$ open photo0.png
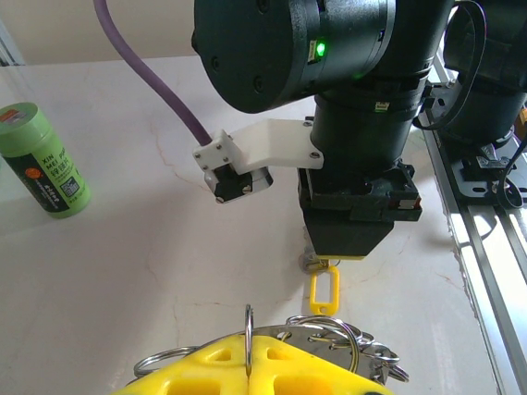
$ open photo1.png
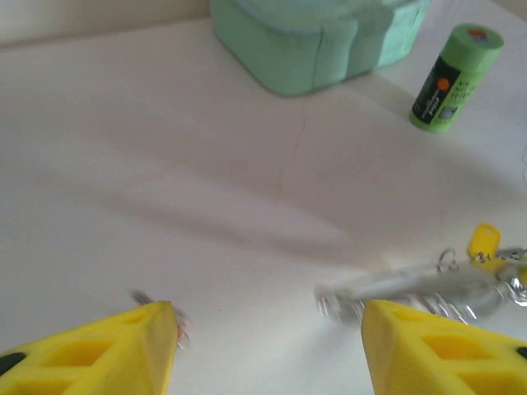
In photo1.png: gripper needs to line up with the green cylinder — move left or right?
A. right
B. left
A. right
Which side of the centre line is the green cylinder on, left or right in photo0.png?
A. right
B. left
B. left
